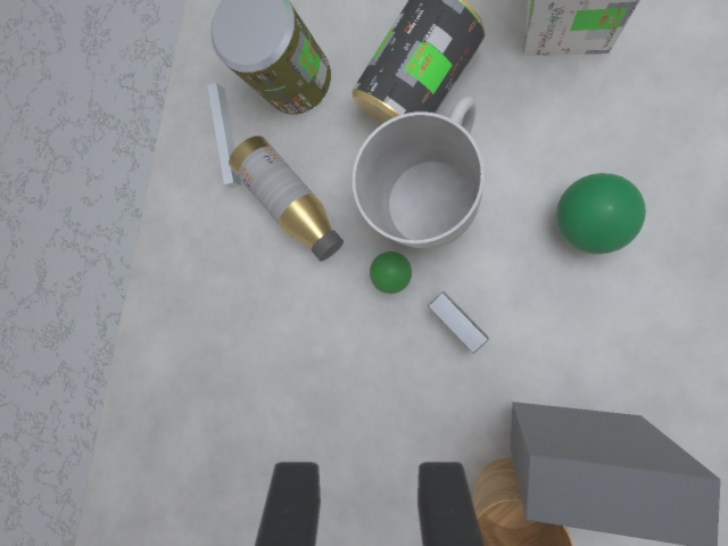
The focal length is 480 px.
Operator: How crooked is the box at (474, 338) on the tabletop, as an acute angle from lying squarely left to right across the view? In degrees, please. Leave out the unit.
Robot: 46
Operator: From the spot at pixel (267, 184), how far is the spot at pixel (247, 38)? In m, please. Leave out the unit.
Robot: 0.12
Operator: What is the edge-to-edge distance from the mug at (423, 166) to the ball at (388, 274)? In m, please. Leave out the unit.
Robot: 0.01
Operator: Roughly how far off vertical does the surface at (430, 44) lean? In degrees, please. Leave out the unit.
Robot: 71
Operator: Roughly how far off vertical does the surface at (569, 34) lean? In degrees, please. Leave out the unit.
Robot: 0
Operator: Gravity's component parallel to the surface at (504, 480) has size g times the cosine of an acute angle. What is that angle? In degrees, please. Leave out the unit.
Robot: 2
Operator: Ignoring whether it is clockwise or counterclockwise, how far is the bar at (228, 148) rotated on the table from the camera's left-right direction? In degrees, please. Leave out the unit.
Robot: 79
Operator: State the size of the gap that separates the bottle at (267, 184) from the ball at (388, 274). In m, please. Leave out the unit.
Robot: 0.04
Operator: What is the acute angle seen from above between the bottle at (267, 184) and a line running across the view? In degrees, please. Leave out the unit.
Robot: 49
